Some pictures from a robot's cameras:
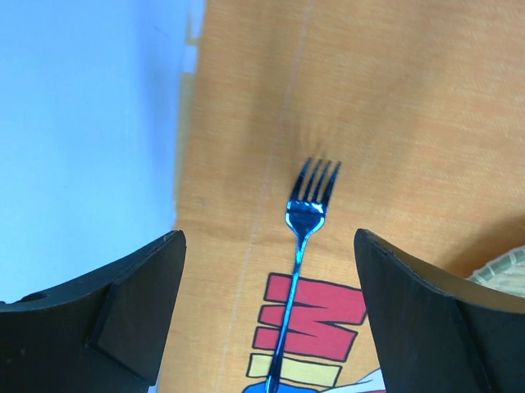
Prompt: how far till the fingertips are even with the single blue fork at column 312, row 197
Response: Roughly 0.04m.

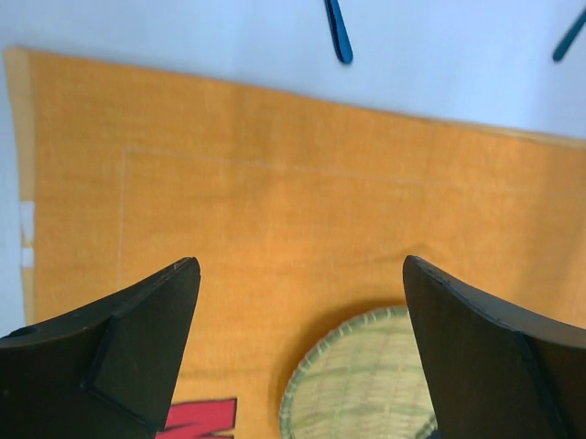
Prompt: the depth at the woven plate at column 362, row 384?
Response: Roughly 0.33m.

